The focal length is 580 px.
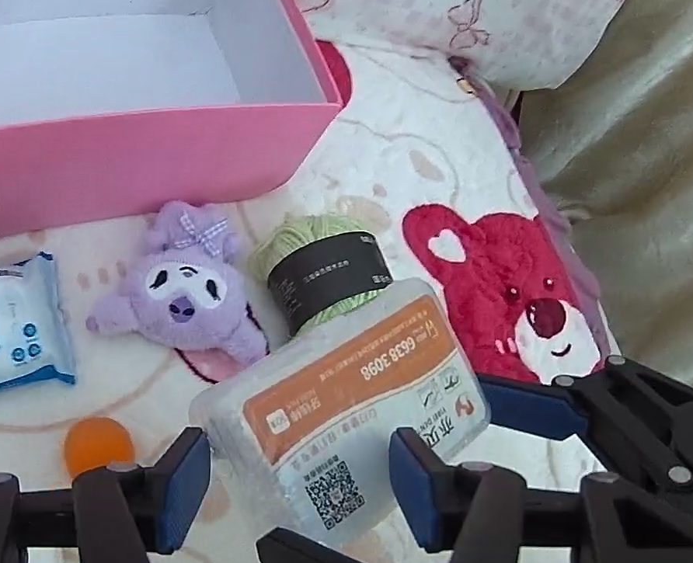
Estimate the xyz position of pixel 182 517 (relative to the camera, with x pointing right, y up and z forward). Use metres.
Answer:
(-0.034, -0.050, 0.111)

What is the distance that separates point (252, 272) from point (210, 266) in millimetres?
54

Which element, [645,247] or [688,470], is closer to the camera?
[688,470]

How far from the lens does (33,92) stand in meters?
0.371

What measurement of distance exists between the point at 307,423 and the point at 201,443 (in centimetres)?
3.0

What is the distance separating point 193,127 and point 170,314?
110 millimetres

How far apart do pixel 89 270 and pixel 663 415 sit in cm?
32.8

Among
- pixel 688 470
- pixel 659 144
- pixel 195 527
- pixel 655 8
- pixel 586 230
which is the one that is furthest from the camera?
pixel 586 230

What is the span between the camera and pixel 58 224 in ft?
1.115

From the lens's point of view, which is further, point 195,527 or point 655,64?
point 655,64

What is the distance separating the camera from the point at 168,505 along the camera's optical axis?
0.338 ft

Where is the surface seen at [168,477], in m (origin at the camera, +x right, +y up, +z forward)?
(-0.035, -0.039, 0.107)

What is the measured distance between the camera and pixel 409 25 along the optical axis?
1.840ft

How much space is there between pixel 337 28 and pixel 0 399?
1.473 ft

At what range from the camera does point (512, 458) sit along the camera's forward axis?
42.8 centimetres

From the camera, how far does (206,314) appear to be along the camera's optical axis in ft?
1.104

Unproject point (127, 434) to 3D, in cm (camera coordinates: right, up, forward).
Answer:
(-11.9, -8.3, 29.2)

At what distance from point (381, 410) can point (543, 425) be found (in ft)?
0.213

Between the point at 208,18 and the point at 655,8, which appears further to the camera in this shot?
the point at 655,8

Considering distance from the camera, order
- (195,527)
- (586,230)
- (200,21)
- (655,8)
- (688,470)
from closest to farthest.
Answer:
(688,470) < (195,527) < (200,21) < (655,8) < (586,230)

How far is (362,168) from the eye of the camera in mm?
489

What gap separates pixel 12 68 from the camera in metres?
0.371

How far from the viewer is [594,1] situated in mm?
601
